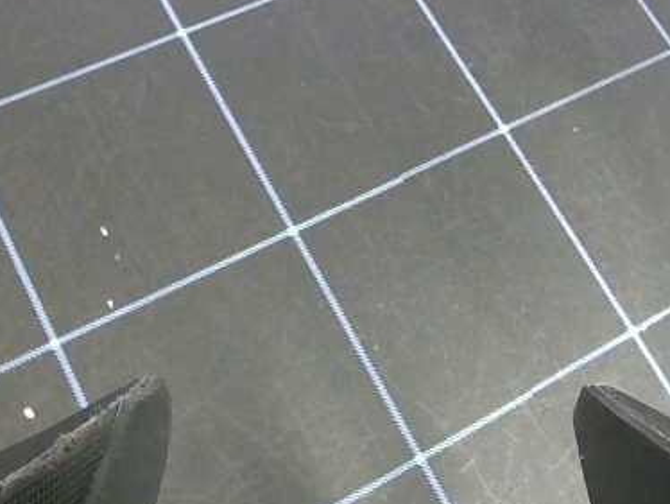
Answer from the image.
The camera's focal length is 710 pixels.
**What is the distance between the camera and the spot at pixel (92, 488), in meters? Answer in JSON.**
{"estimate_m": 0.110}

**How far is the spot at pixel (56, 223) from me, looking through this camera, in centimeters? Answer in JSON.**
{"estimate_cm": 29.7}

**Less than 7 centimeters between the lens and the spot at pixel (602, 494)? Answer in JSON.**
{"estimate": false}

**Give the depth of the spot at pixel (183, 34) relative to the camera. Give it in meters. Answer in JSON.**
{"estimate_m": 0.332}

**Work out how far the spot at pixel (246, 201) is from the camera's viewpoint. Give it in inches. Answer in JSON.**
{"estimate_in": 12.0}

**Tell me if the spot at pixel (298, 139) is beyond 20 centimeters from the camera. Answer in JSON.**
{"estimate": true}

